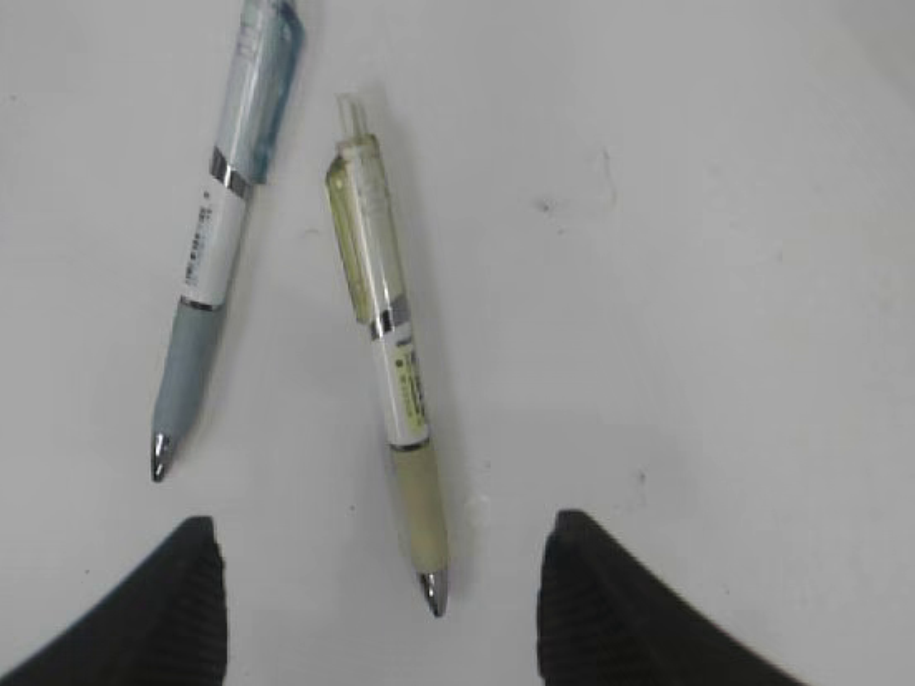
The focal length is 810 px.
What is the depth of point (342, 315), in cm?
23.0
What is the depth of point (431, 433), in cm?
23.7
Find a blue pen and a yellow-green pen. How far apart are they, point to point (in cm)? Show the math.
Blue pen: at (221, 232), depth ≈ 21.7 cm
Yellow-green pen: at (387, 352), depth ≈ 22.4 cm
Difference across the image ≈ 5.4 cm
Depth difference = 22.4 − 21.7 = 0.7 cm
Straight-line distance = √(difference across the image² + depth difference²) = √(5.4² + 0.7²) = 5.4 cm
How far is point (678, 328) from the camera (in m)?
0.226
